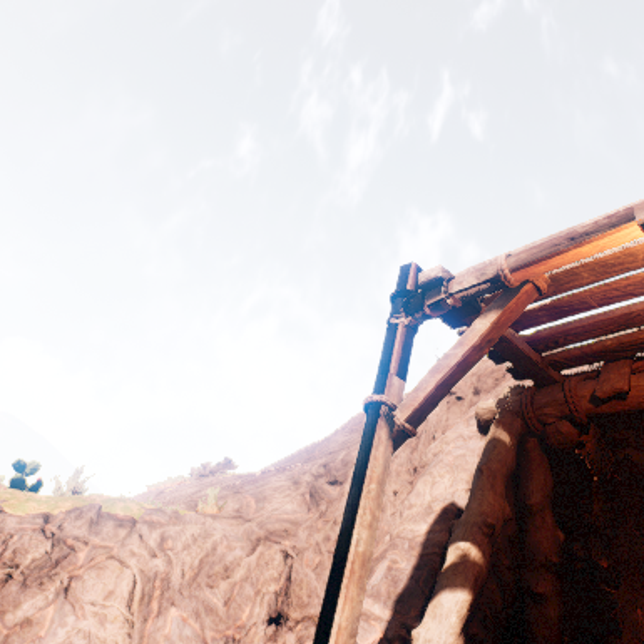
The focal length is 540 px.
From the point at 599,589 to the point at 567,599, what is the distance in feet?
3.27

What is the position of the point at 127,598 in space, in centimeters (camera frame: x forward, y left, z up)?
(544, 177, -254)

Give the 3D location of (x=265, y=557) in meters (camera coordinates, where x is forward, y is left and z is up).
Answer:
(6.71, 0.63, -2.74)

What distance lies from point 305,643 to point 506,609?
2061 mm

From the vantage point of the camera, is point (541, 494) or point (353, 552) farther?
point (541, 494)

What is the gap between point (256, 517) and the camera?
748cm

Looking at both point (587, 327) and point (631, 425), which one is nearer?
point (587, 327)

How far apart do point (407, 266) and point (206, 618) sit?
4.03m

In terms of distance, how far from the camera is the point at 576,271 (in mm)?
4779

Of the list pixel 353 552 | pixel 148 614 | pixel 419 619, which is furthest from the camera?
pixel 148 614

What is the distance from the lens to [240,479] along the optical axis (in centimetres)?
1041

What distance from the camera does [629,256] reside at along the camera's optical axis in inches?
176

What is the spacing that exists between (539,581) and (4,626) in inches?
191

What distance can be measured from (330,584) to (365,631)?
40.2 inches

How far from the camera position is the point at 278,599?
20.6ft

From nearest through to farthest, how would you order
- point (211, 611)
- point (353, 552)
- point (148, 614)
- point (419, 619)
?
point (353, 552)
point (419, 619)
point (148, 614)
point (211, 611)

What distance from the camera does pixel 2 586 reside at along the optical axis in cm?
495

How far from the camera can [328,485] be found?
8.39m

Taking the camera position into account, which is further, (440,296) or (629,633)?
(629,633)

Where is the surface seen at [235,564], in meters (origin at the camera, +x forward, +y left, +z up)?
(6.46, 0.94, -2.71)

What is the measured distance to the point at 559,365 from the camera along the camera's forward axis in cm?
610

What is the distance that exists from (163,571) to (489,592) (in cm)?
331

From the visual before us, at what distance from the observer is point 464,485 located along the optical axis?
622 centimetres
